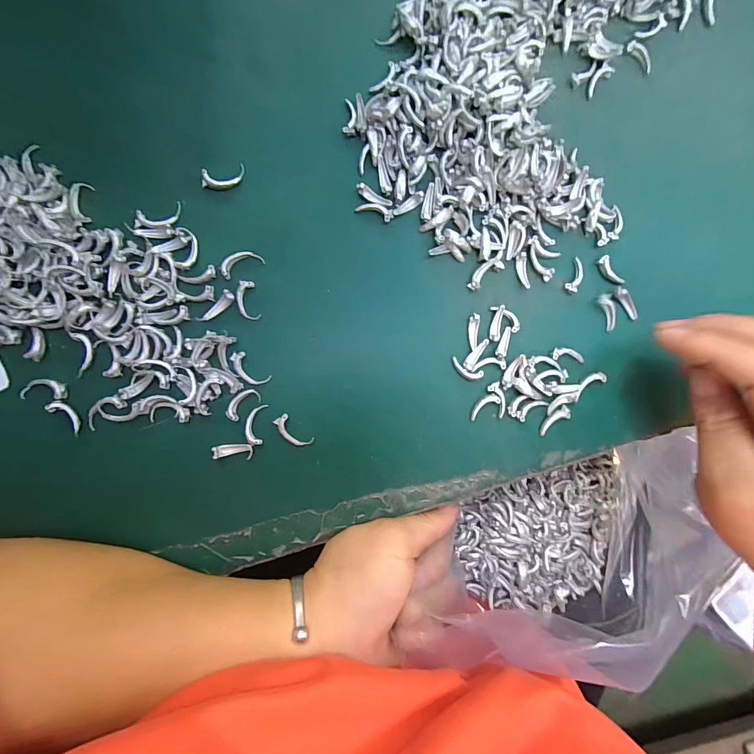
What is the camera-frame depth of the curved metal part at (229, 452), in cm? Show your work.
Opposite edges: (211, 452), (253, 451)
Actual size parallel to the image plane ~ 2.2 cm
Size in the image = sqrt((253 - 211)**2 + (452 - 451)**2) = 42 px
Focal length ~ 390 px
Depth = focal length * actual size / size in the image = 390 * 2.2 / 42 = 20.4 cm
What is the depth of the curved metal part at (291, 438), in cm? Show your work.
Opposite edges: (277, 417), (307, 446)
Actual size parallel to the image plane ~ 2.3 cm
Size in the image = sqrt((307 - 277)**2 + (446 - 417)**2) = 42 px
Depth = focal length * actual size / size in the image = 390 * 2.3 / 42 = 21.4 cm
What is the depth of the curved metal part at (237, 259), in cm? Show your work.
Opposite edges: (221, 275), (262, 257)
Actual size parallel to the image plane ~ 2.4 cm
Size in the image = sqrt((262 - 221)**2 + (275 - 257)**2) = 45 px
Depth = focal length * actual size / size in the image = 390 * 2.4 / 45 = 20.8 cm
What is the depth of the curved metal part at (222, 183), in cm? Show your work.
Opposite edges: (200, 180), (245, 175)
Actual size parallel to the image plane ~ 2.4 cm
Size in the image = sqrt((245 - 200)**2 + (180 - 175)**2) = 45 px
Depth = focal length * actual size / size in the image = 390 * 2.4 / 45 = 20.8 cm
